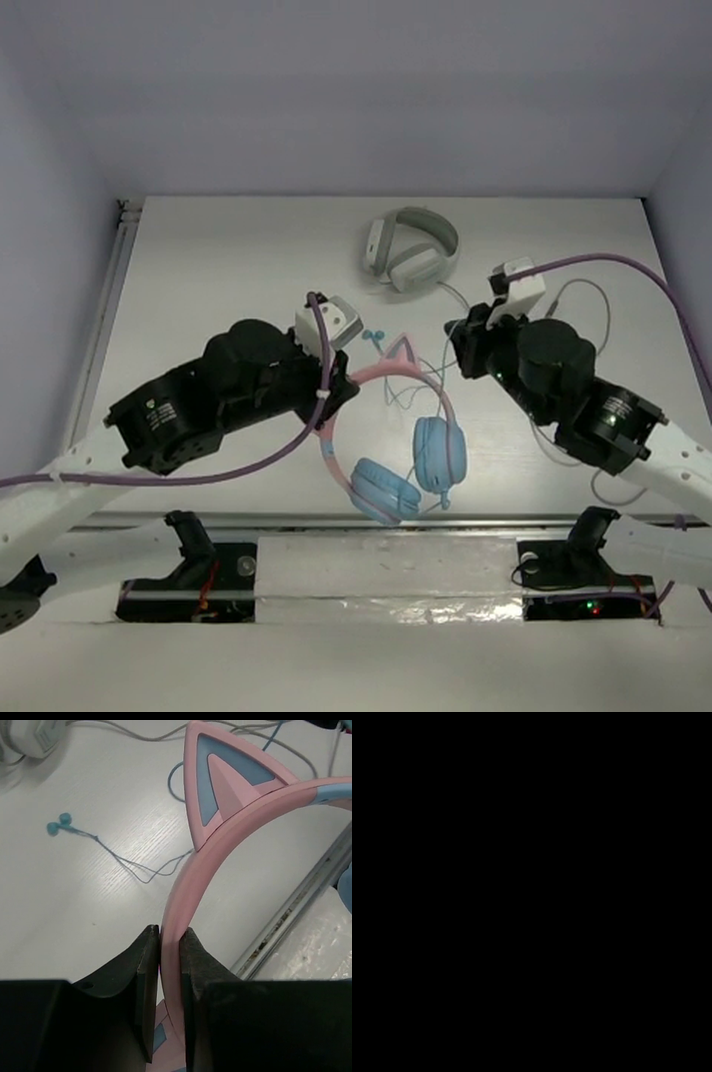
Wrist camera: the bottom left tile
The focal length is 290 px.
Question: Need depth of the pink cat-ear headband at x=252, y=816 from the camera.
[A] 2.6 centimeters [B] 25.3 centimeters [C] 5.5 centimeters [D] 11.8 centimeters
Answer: [D]

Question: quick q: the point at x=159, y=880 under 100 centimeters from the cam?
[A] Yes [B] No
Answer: [A]

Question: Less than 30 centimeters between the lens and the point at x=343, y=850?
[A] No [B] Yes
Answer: [A]

